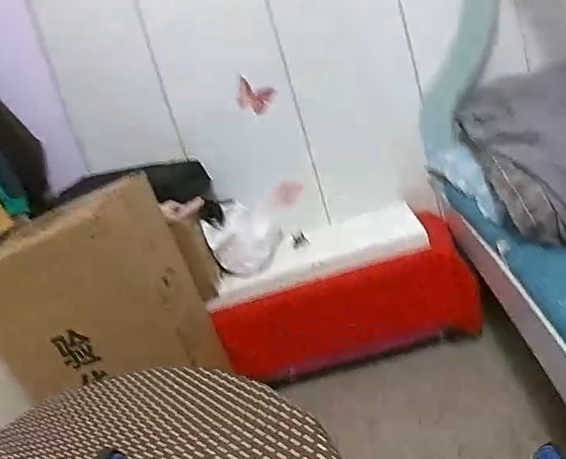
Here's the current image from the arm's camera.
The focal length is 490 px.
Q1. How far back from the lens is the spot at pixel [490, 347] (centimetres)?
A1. 141.2

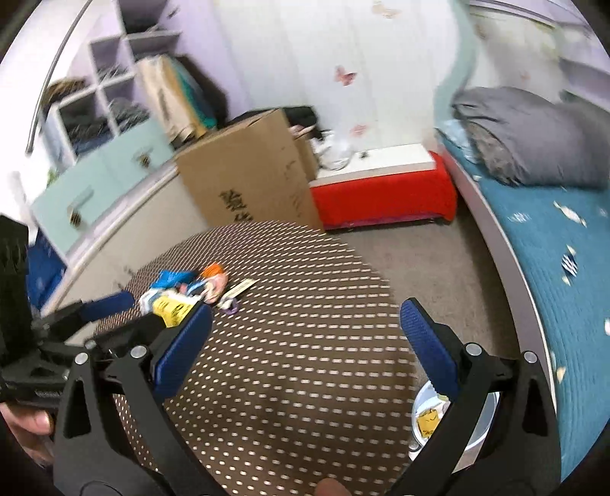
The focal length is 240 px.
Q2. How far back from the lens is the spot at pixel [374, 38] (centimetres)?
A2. 92.0

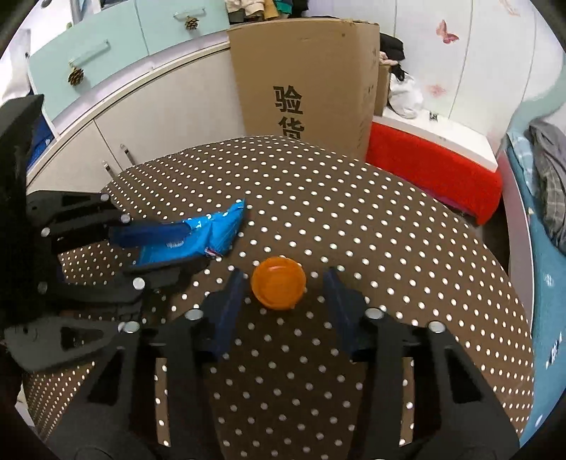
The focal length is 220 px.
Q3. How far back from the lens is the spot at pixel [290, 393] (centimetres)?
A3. 8.8

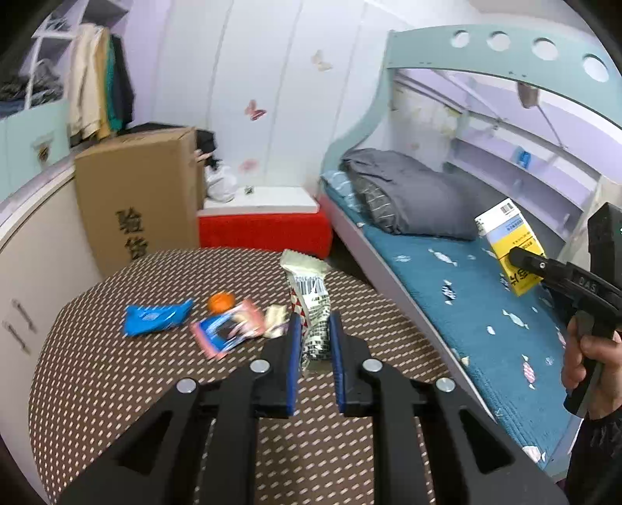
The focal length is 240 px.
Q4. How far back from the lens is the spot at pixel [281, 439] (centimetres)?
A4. 17.7

